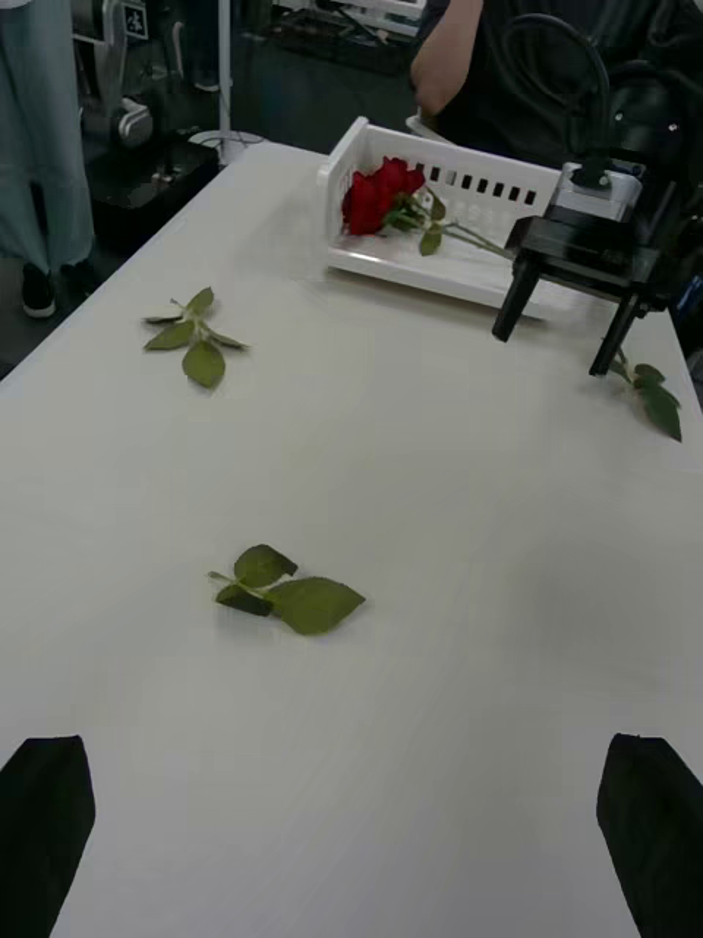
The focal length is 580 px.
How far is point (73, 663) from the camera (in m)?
0.378
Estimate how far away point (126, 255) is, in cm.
201.8
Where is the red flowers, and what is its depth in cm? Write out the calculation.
Position in the image: (378, 195)
Opposite edges: (344, 225), (405, 162)
Apparent span = √((405 - 344)² + (225 - 162)²) = 88 px
Physical span ≈ 13.1 cm
Distance from the camera = focal length × physical span / apparent span = 580 × 13.1 / 88 = 86.3 cm
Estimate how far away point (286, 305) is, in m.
0.693
